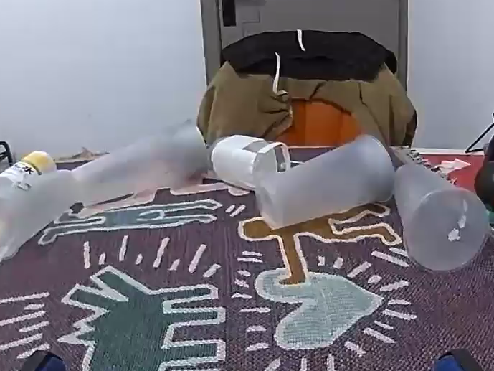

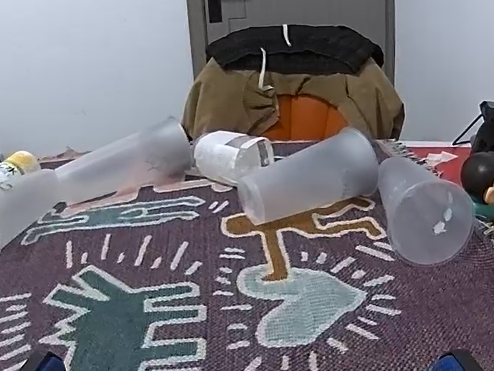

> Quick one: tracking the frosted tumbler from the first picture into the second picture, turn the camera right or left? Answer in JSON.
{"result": "right"}
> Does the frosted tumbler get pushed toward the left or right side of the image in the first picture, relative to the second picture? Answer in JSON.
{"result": "left"}
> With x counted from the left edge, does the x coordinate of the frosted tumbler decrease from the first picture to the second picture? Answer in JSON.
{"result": "no"}
